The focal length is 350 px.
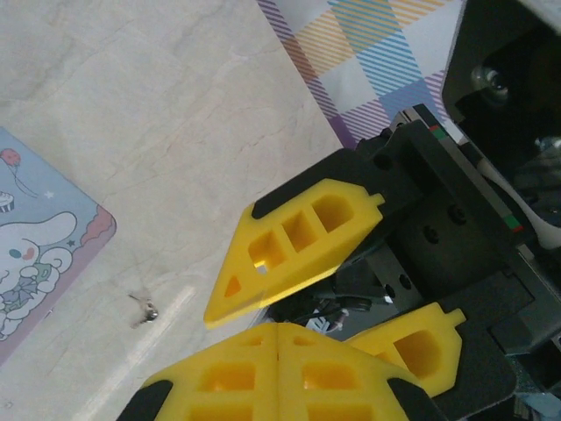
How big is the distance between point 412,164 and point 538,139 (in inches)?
1.68

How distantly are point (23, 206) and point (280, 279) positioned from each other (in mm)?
251

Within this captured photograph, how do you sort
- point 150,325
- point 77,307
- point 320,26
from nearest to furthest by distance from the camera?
point 77,307
point 150,325
point 320,26

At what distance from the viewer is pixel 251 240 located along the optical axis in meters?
0.10

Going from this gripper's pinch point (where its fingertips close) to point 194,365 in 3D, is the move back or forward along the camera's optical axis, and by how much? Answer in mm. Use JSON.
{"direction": "back", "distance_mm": 25}

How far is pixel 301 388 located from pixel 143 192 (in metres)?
0.38

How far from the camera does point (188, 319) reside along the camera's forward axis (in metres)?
0.41

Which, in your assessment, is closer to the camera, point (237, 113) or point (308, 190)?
point (308, 190)

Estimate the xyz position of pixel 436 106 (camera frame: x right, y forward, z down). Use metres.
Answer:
(0.280, 0.593, -0.182)

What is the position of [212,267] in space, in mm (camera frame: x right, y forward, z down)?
(-81, 444, 71)

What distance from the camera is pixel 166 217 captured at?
1.354 feet

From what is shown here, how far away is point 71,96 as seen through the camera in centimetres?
36.0

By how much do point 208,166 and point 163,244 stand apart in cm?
12.1

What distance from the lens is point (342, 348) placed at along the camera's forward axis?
7.4cm

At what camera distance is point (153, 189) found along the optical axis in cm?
40.7

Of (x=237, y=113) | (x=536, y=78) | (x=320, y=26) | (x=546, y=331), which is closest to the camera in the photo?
(x=536, y=78)

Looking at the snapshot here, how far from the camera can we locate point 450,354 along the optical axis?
0.09 meters

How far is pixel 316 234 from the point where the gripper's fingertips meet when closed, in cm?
3.2

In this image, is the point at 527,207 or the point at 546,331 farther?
the point at 527,207

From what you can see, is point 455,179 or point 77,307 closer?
point 455,179

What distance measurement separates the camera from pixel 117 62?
1.304 feet

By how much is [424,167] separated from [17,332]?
29.0 cm

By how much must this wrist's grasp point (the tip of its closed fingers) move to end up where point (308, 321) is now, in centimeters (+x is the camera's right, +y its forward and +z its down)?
(5.2, 45.4, 13.9)

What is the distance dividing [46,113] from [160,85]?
0.451 ft

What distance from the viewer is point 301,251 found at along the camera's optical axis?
0.335 ft

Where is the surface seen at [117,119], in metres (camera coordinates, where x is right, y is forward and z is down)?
(-0.179, 0.389, -0.104)

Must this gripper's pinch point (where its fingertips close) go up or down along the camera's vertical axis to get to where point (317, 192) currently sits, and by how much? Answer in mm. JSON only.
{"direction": "up", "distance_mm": 41}
